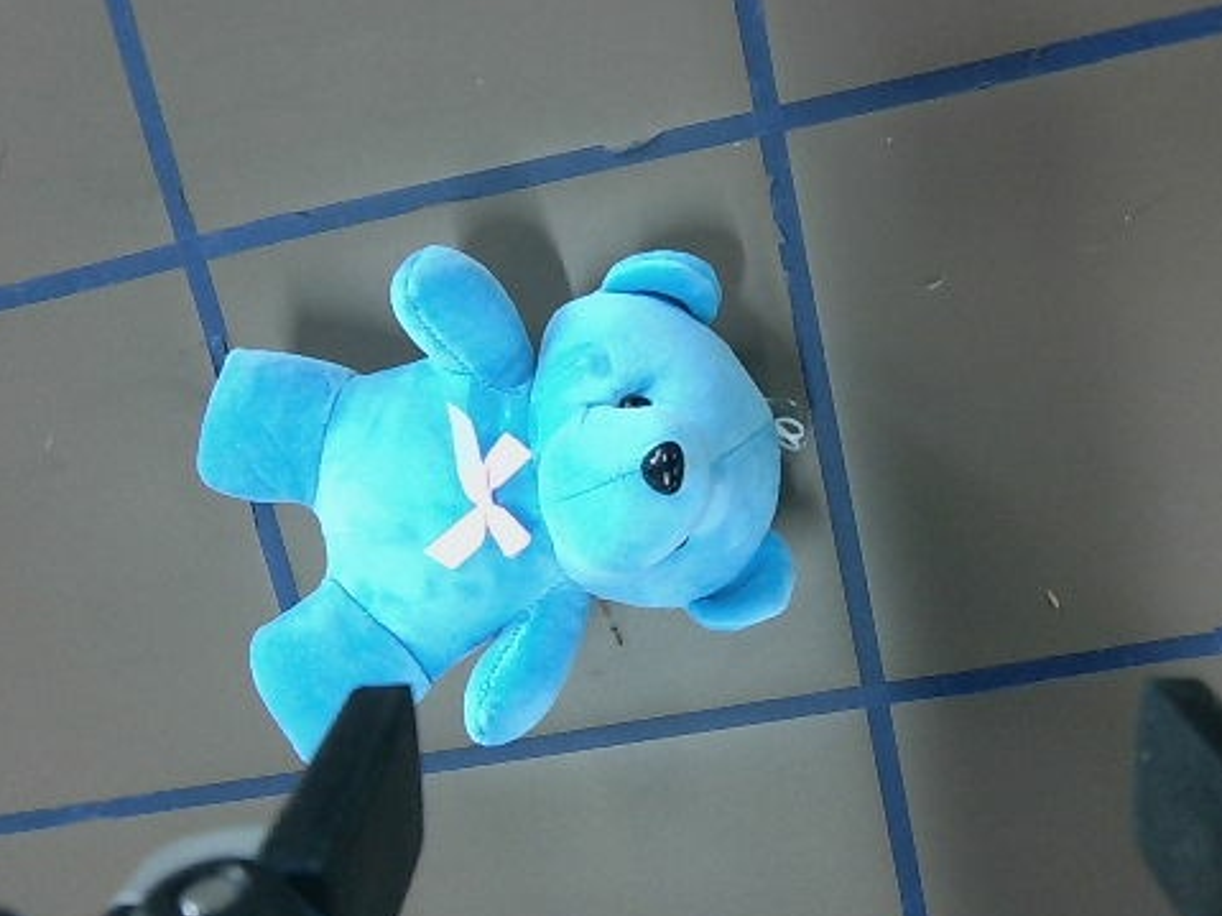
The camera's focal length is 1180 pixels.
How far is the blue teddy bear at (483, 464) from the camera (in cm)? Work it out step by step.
Real span ≈ 15.3 cm
Opposite edges: (394, 277), (575, 657)
Span in the image = √((575 − 394)² + (657 − 277)²) = 421 px
Depth = focal length × real span / span in the image = 1180 × 15.3 / 421 = 42.9 cm
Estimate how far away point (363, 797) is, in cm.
11.9
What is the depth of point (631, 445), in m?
0.390
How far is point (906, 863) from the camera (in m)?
0.487
